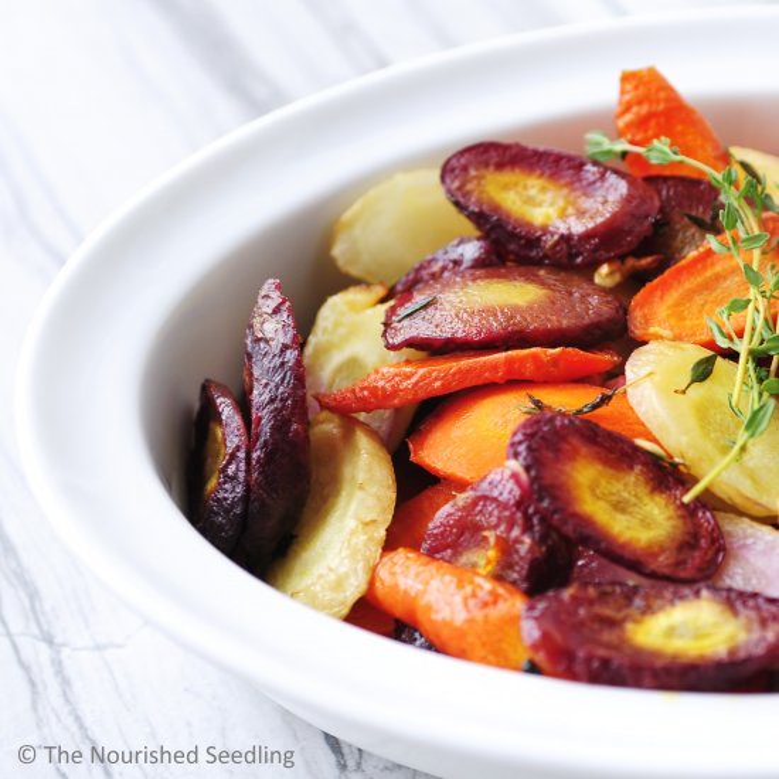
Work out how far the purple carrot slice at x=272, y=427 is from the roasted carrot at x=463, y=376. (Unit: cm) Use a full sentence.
The actual distance between the purple carrot slice at x=272, y=427 and the roasted carrot at x=463, y=376 is close to 4 cm.

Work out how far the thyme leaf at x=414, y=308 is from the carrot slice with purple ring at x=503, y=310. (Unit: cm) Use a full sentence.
The actual distance between the thyme leaf at x=414, y=308 and the carrot slice with purple ring at x=503, y=310 is close to 2 cm.

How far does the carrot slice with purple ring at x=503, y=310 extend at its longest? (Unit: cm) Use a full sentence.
From one end to the other, the carrot slice with purple ring at x=503, y=310 is roughly 4 cm.

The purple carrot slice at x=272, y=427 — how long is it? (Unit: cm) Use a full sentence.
The true length of the purple carrot slice at x=272, y=427, not its pixel size, is 5 cm.

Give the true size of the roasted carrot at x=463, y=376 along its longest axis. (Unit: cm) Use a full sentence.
The span of the roasted carrot at x=463, y=376 along its longest direction is 5 cm.

